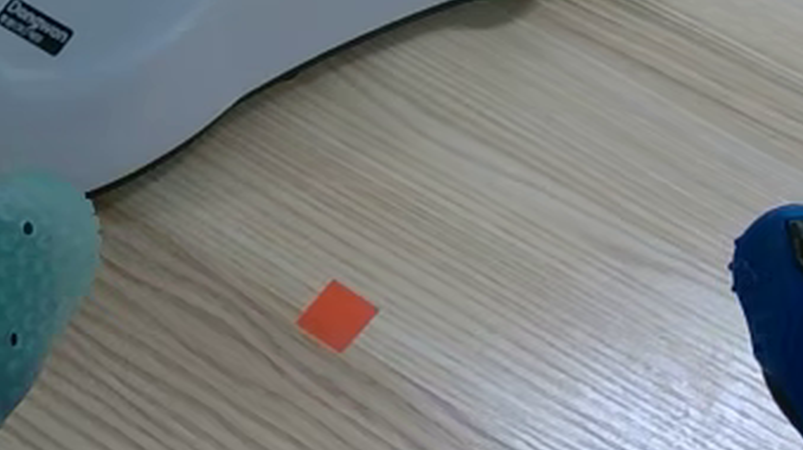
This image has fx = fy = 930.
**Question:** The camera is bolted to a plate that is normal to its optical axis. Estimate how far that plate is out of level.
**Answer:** 30°

